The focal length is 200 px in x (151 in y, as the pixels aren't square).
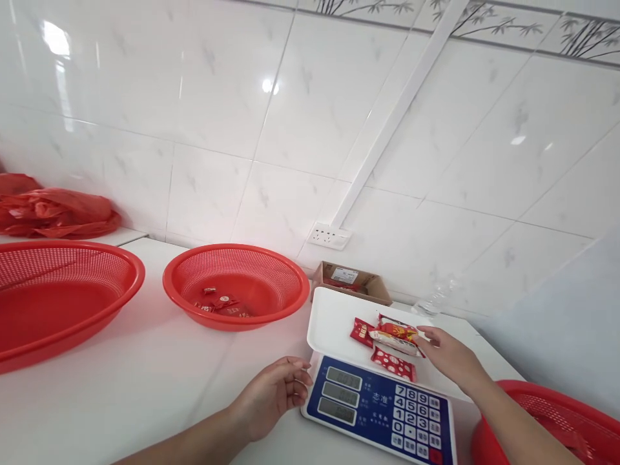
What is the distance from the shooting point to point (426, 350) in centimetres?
37.5

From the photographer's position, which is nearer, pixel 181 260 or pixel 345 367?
pixel 345 367

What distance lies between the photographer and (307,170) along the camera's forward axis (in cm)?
58.2

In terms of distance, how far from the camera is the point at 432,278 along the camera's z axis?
0.74 m

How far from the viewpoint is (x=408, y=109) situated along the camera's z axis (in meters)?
0.52

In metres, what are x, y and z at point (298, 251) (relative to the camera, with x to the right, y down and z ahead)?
(-0.043, 0.085, 0.703)

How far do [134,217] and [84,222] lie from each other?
14.8 centimetres

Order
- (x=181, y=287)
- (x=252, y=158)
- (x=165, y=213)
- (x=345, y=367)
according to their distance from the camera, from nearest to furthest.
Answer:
1. (x=345, y=367)
2. (x=181, y=287)
3. (x=252, y=158)
4. (x=165, y=213)

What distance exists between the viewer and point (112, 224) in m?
0.63

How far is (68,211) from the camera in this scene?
1.667 ft

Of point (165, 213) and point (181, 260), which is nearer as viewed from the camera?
point (181, 260)

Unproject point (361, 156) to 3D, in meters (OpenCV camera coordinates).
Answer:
(0.129, -0.262, 0.561)

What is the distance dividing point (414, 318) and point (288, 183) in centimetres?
57.4

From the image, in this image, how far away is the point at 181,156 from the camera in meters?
0.57

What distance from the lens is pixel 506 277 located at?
0.74 m

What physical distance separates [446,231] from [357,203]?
28.8 centimetres

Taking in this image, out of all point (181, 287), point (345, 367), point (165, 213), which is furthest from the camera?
point (165, 213)

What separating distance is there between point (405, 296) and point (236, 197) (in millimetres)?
727

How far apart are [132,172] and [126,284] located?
0.51 meters

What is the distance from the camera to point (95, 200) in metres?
0.58

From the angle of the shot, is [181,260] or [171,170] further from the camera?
[171,170]

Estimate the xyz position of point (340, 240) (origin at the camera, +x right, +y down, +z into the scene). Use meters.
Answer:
(0.091, 0.034, 0.657)

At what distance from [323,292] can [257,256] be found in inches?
9.14
